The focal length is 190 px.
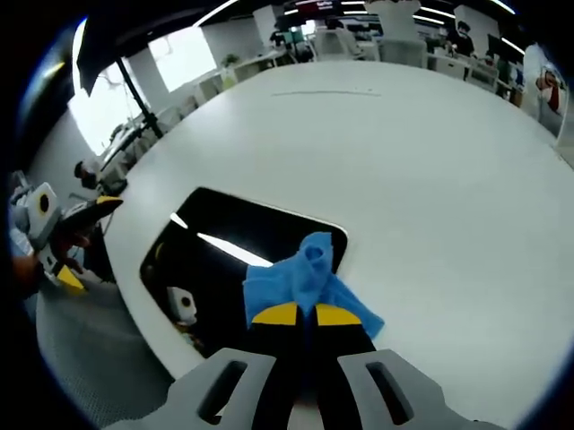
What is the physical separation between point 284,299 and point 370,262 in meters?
0.075

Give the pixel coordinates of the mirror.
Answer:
[242, 256]

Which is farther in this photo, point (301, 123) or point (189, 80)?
point (189, 80)

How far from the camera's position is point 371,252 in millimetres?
147

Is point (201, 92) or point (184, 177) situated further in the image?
point (201, 92)

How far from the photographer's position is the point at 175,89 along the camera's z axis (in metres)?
2.927

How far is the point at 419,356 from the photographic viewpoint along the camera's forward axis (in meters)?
0.087

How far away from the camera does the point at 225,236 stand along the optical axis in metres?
0.186

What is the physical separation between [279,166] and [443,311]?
24.1 centimetres

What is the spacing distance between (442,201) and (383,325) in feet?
0.463

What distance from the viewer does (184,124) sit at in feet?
1.856

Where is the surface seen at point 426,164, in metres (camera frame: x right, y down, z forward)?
(0.164, -0.068, 0.188)

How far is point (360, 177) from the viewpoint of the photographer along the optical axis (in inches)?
7.75

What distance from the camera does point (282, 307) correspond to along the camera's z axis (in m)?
0.096

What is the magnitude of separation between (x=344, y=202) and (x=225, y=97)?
0.748 m

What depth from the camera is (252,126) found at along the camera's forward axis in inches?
13.49

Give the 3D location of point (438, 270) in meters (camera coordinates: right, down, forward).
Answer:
(0.120, 0.043, 0.121)

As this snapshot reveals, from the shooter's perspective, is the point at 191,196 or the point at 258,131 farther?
the point at 258,131
